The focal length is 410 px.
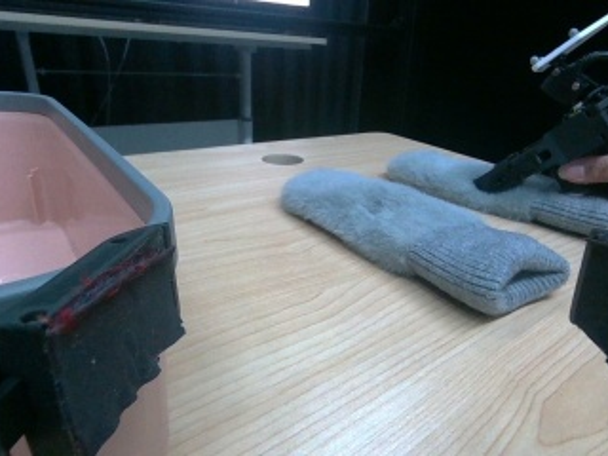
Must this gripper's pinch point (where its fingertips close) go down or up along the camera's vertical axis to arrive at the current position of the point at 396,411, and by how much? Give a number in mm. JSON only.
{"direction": "down", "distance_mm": 67}

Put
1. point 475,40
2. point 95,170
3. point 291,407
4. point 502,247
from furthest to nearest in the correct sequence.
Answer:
point 475,40 > point 502,247 > point 95,170 > point 291,407

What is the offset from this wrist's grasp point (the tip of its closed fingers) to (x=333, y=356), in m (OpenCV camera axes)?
(-0.005, 0.052, 0.080)

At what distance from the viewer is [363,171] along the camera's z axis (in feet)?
1.563

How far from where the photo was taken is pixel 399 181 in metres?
0.430

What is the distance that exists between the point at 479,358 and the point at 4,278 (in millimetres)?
262

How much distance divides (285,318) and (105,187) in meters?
0.105

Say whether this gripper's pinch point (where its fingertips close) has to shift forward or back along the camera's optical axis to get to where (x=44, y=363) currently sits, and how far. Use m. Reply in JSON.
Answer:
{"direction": "back", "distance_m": 0.056}

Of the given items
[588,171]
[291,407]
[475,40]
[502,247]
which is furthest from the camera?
[475,40]

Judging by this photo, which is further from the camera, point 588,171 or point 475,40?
point 475,40

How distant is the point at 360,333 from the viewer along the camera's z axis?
0.208m

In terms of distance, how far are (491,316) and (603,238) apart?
16.2 cm

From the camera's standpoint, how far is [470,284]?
0.216m

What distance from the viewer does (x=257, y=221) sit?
33.2 centimetres

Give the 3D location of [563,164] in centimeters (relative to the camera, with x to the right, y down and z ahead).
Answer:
(21.8, -5.4, 32.9)

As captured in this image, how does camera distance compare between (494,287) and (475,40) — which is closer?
(494,287)

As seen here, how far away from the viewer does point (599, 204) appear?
0.318m

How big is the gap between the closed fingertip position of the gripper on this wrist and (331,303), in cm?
12.5

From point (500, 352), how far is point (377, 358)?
0.063m

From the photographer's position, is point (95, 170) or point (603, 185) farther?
point (603, 185)

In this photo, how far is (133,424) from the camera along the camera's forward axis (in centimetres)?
10.2

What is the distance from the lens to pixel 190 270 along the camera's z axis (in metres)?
0.259

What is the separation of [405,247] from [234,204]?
0.167 meters

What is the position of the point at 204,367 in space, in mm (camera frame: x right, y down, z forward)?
(-43, 61, 184)

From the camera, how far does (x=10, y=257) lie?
0.267m

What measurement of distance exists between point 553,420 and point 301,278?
0.489ft

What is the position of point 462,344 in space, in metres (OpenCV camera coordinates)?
(0.080, 0.059, 0.202)
